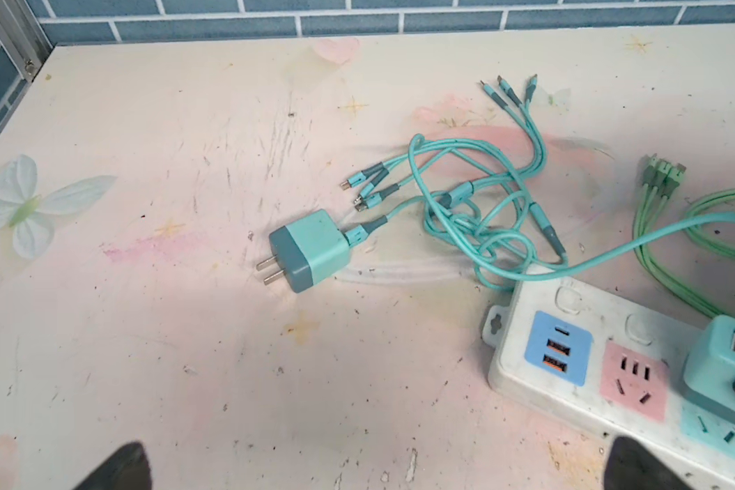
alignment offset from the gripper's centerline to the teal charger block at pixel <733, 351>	16.2 centimeters to the right and 6.5 centimeters down
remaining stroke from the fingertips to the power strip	13.6 centimeters
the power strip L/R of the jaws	right
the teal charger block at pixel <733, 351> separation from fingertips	19.7 centimeters
